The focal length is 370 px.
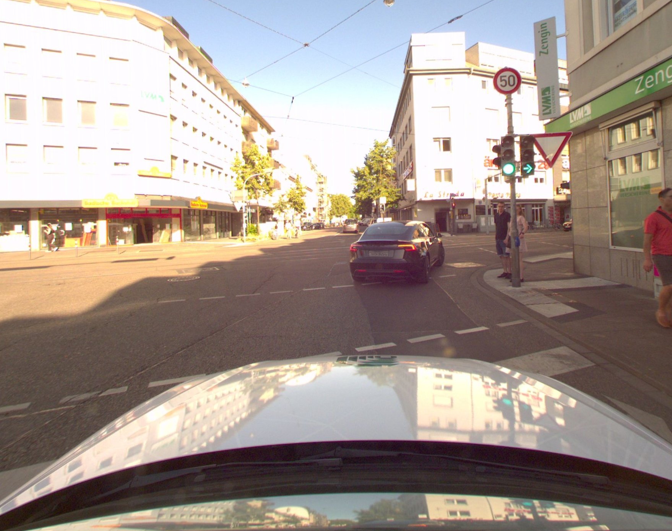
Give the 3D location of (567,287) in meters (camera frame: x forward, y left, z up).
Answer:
(7.06, -4.52, -0.41)

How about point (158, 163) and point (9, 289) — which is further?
point (158, 163)

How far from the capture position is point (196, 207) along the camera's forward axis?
2844 centimetres

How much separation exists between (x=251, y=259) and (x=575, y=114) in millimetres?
11745

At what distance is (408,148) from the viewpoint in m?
40.5

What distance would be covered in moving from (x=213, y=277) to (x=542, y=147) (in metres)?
8.36

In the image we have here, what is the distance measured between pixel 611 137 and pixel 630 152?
824 millimetres

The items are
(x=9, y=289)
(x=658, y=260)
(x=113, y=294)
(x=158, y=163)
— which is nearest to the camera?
(x=658, y=260)

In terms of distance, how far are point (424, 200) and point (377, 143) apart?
830cm

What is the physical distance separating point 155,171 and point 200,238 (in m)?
8.07

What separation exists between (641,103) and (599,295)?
3.44 metres

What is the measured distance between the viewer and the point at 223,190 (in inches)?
1513

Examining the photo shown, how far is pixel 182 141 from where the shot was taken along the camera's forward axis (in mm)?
30236

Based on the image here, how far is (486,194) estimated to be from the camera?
31718 mm

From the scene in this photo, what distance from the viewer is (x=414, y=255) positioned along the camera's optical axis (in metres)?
7.96

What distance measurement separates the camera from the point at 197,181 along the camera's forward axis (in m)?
32.6

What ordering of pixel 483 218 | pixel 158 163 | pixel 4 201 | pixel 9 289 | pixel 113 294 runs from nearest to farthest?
pixel 113 294 → pixel 9 289 → pixel 4 201 → pixel 158 163 → pixel 483 218

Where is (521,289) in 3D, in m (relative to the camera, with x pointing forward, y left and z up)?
(7.11, -3.63, -0.44)

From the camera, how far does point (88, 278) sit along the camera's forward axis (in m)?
11.1

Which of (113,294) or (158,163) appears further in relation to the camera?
(158,163)

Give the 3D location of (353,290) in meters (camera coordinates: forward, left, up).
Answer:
(7.93, -0.39, -0.49)

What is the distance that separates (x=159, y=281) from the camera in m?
9.63

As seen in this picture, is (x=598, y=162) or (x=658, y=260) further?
(x=598, y=162)
